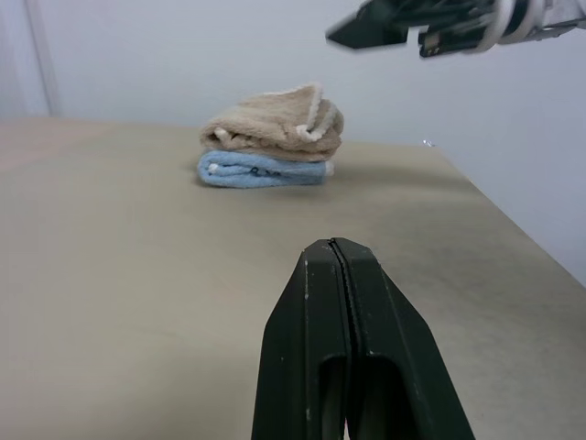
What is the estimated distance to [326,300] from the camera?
2.67 inches

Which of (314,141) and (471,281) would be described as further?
(314,141)

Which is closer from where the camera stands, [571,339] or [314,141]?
[571,339]

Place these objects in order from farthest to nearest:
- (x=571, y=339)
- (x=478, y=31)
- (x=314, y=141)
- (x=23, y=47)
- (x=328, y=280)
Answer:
(x=23, y=47)
(x=314, y=141)
(x=478, y=31)
(x=571, y=339)
(x=328, y=280)

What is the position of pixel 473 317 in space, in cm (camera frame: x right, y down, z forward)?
(11.2, 6.1, 22.7)

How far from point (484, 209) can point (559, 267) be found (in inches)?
4.05

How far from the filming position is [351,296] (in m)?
0.069

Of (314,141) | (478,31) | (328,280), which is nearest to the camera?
(328,280)

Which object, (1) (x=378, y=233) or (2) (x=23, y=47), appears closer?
(1) (x=378, y=233)

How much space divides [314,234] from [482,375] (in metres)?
0.161

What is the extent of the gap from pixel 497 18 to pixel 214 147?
293 millimetres

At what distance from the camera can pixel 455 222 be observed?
34.4cm

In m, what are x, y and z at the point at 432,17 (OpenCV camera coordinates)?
(0.112, -0.166, 0.292)

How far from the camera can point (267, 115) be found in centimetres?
42.1

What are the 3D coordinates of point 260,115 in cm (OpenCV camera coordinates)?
(-4.1, -12.3, 42.1)

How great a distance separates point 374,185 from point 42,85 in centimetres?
78.4

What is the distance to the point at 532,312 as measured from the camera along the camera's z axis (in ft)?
0.770

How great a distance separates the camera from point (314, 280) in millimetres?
72

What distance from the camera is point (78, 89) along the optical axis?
760mm

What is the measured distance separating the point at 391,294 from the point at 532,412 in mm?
157

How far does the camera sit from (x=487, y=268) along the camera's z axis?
0.277 meters

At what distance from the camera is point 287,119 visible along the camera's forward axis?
410mm

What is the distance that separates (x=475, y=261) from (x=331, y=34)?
238 millimetres
